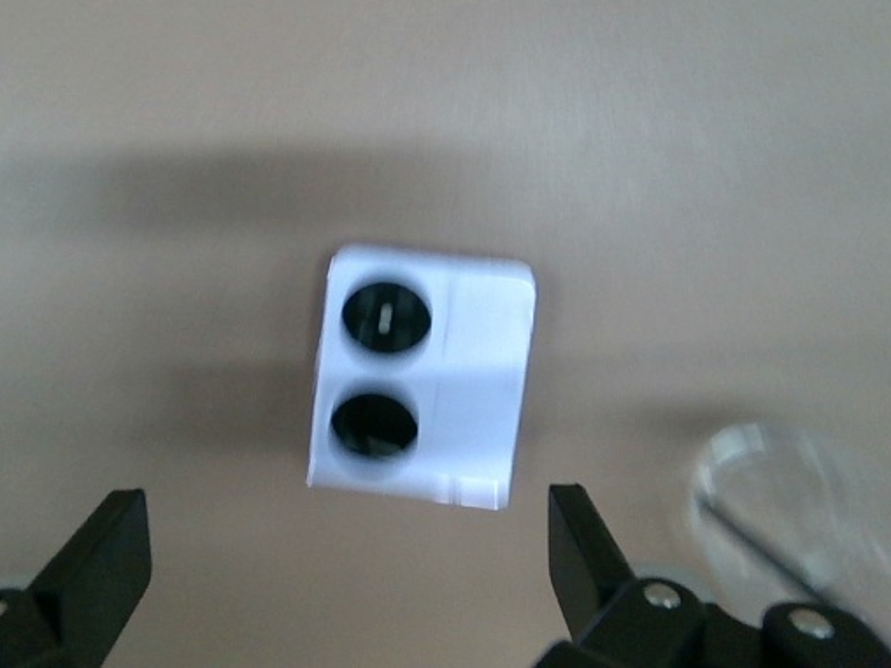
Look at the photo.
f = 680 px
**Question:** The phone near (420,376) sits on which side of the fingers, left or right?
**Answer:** right

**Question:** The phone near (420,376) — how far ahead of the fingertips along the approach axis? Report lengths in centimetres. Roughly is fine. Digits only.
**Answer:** 8

